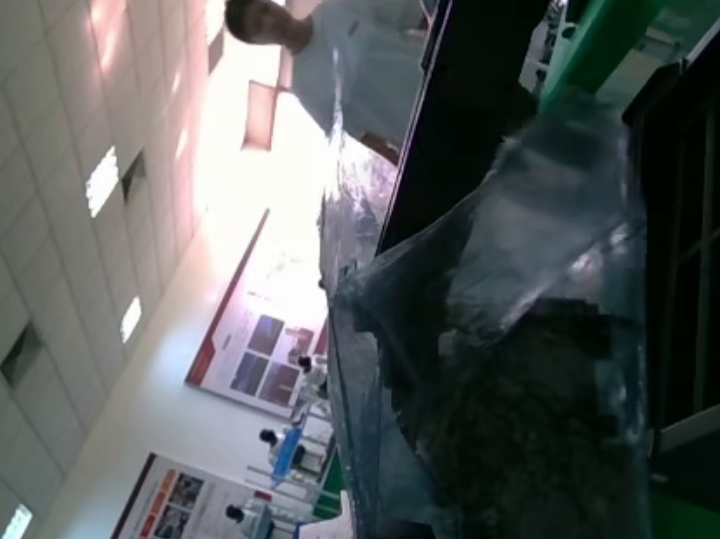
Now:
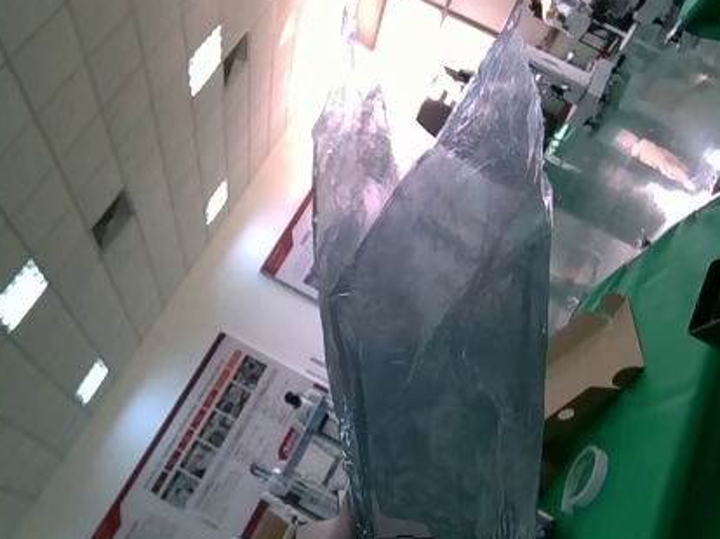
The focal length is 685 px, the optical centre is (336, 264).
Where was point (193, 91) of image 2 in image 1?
[93, 213]
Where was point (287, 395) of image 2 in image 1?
[229, 509]
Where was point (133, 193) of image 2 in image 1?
[40, 324]
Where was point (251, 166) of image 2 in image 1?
[162, 277]
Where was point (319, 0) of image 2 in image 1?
[210, 110]
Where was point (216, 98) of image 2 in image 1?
[118, 216]
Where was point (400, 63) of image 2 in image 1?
[298, 159]
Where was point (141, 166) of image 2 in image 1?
[46, 295]
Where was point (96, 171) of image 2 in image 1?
out of view
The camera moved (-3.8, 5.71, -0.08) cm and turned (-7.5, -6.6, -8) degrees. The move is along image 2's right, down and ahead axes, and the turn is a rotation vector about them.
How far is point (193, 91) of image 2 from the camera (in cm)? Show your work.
In image 1: (93, 213)
Lens distortion: small
Without the rotation = (93, 213) rotated by (7.5, 6.6, 8) degrees = (190, 97)
Parallax in y = 97 − 91 = 6 px, too small to triangulate
Depth by eye ≈ 658.6 cm
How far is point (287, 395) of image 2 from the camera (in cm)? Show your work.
In image 1: (229, 509)
Lens distortion: small
Without the rotation = (229, 509) rotated by (7.5, 6.6, 8) degrees = (286, 399)
Parallax in y = 399 − 395 = 4 px, too small to triangulate
Depth by eye ≈ 804.6 cm
